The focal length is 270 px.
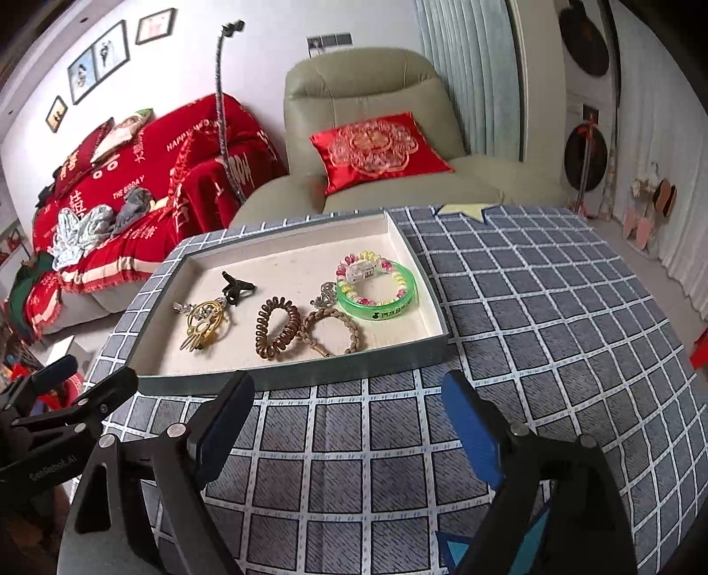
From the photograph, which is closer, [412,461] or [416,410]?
[412,461]

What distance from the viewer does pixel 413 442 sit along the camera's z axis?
0.515 feet

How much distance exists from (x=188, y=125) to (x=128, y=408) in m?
1.526

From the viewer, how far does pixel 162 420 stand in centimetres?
18.7

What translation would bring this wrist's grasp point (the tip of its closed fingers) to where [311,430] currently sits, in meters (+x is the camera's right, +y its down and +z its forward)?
(-0.025, 0.053, 0.045)

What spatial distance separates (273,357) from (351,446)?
0.332 feet

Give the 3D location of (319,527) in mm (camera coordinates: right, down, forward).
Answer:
(-16, 136, 122)

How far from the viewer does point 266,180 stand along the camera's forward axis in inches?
47.55

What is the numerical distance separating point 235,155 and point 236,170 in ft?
0.305

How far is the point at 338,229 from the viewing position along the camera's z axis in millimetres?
338

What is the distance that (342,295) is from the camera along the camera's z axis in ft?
0.804

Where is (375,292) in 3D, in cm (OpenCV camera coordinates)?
(2.8, -1.0, 26.5)

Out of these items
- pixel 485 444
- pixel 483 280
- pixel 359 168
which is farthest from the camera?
pixel 359 168

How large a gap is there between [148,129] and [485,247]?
5.889 feet

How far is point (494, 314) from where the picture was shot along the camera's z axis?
0.728 ft

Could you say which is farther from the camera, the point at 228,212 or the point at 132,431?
the point at 228,212

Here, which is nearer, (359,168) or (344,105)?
(359,168)

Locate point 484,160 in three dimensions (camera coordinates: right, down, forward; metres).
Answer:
(0.491, -0.504, 0.782)

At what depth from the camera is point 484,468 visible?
6.4cm

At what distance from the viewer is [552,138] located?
0.764 m

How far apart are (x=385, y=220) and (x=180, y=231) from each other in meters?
0.759

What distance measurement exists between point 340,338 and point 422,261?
13.6 centimetres

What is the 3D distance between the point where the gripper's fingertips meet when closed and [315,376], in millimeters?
68

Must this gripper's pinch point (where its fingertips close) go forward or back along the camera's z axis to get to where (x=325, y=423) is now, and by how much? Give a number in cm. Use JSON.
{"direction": "forward", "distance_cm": 4.7}

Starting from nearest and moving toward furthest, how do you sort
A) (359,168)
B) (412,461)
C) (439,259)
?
(412,461)
(439,259)
(359,168)

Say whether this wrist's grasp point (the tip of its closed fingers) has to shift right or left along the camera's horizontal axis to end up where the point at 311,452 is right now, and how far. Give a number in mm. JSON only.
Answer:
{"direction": "left", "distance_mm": 25}

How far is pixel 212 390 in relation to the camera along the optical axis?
0.652ft
